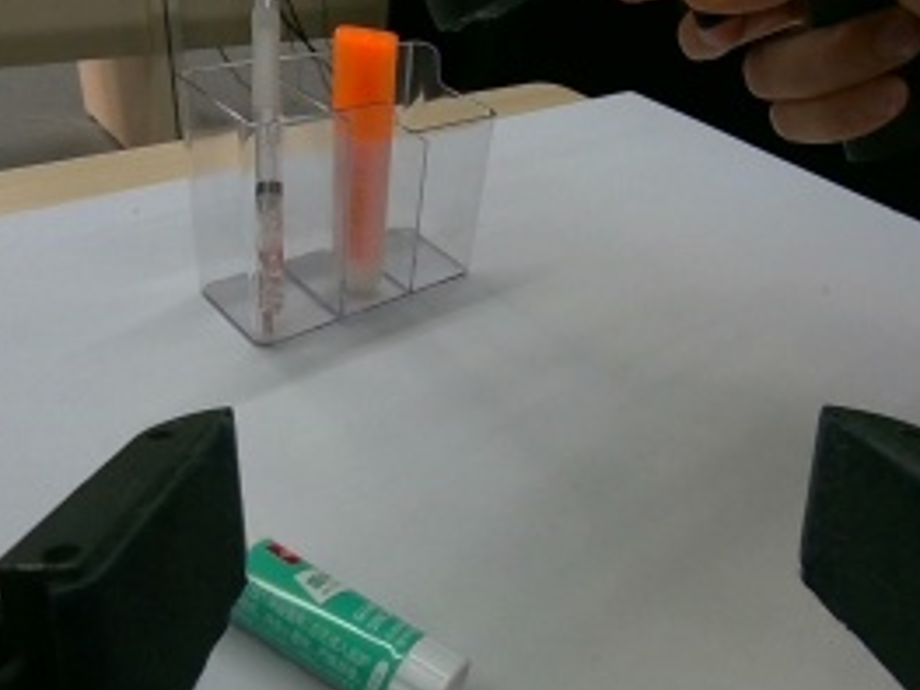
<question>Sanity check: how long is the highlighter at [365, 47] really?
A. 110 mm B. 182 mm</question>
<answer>A</answer>
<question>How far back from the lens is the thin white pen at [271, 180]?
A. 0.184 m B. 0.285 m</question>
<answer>B</answer>
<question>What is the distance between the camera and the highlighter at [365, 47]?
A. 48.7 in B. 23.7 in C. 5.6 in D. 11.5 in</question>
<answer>D</answer>
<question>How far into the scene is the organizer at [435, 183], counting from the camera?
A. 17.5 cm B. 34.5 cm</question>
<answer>B</answer>
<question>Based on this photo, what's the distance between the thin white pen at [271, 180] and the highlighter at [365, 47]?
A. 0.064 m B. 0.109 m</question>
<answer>A</answer>
